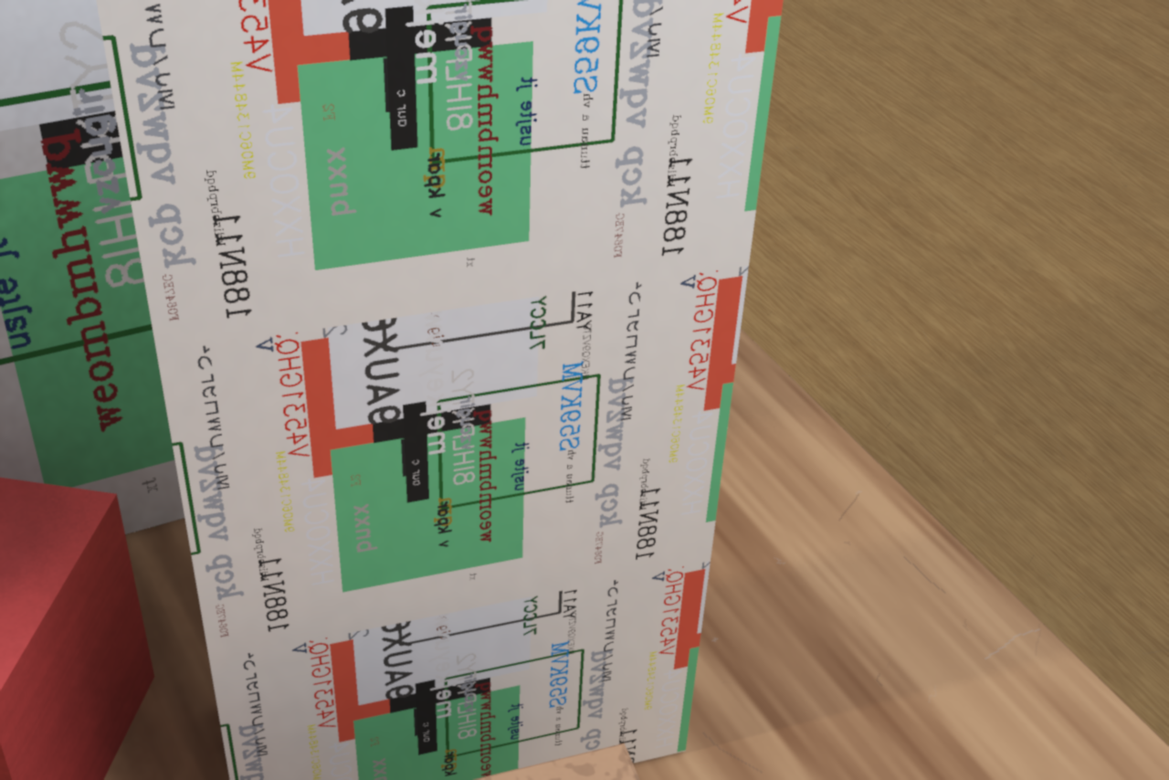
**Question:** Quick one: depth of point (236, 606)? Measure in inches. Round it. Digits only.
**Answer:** 9

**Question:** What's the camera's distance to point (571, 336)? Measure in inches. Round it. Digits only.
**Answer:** 9

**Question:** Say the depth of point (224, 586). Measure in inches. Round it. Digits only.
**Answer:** 9

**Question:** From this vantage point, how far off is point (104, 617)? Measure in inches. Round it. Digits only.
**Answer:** 11

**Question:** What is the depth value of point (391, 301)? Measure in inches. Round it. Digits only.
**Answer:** 8

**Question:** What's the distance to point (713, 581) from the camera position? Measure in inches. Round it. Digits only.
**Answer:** 13

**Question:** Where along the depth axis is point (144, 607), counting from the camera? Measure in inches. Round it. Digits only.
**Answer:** 13

